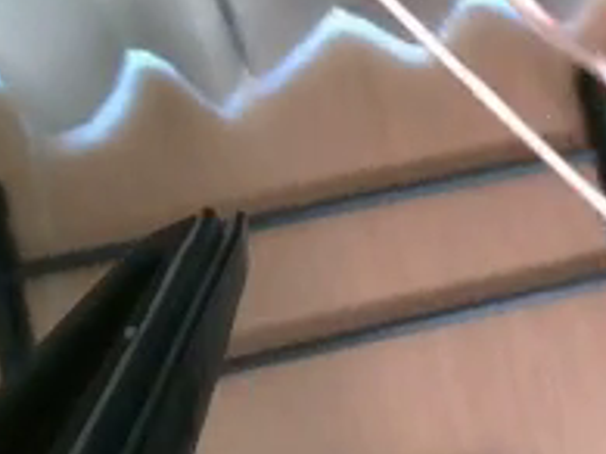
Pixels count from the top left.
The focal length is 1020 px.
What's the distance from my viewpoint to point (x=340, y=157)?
About 4.4 feet.

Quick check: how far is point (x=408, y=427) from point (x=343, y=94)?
About 1.4 feet.

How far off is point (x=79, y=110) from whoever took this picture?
About 4.3 feet.

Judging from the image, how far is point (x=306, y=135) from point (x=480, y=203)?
About 0.8 feet.

